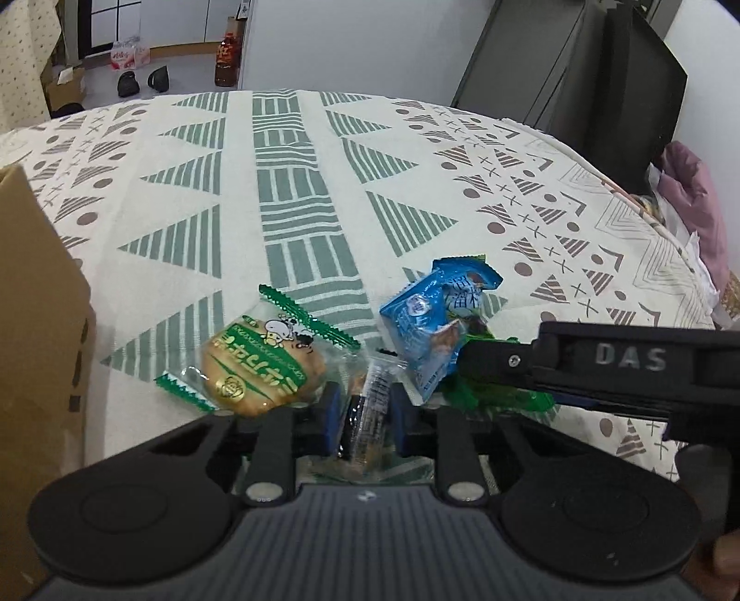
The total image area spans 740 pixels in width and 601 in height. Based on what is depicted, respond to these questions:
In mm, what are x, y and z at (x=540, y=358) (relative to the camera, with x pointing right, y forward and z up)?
(55, 97, -16)

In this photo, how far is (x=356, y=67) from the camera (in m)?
1.16

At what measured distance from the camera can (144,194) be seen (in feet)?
0.71

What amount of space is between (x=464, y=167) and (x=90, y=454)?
0.39 metres

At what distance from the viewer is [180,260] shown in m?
0.19

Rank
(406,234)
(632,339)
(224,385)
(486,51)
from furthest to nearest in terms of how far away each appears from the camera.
(486,51) → (406,234) → (224,385) → (632,339)

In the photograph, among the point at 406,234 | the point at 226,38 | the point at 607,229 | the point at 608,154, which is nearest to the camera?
the point at 406,234

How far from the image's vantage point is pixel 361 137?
0.33 m

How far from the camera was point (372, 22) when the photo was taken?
990 millimetres

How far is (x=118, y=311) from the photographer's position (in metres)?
0.16

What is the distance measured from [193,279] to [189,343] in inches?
1.75

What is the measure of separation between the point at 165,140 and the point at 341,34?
3.853 feet

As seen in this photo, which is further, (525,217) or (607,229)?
(607,229)

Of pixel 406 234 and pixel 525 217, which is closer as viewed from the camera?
pixel 406 234

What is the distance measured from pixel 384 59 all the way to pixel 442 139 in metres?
1.14

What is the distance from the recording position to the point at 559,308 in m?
0.24

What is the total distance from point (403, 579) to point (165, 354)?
15.7 centimetres

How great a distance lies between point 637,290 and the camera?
0.29 metres

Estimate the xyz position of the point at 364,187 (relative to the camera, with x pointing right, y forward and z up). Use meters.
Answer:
(-0.001, 0.274, 0.101)

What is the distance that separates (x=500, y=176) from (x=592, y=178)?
18.6 cm

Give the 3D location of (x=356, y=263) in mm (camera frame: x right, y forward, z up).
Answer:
(-6, 221, 29)

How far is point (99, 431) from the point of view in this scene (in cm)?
11.8

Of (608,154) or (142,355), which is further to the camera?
(608,154)
